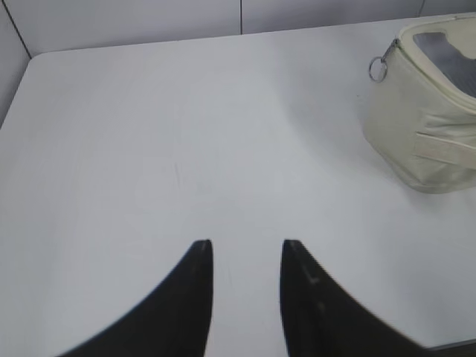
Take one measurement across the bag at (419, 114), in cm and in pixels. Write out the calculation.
Physical size ≈ 18.2 cm
Edge pixels: (419, 24), (419, 190)
Size in the image = 190 − 24 = 166 px
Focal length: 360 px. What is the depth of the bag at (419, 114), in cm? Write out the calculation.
Depth = focal length × physical size / size in the image = 360 × 18.2 / 166 = 39.5 cm
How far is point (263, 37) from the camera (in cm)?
68.9
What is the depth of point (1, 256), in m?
0.38
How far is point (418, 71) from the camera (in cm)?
35.6
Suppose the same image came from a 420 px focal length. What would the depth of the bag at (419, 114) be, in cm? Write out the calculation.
Depth = focal length × physical size / size in the image = 420 × 18.2 / 166 = 46.0 cm
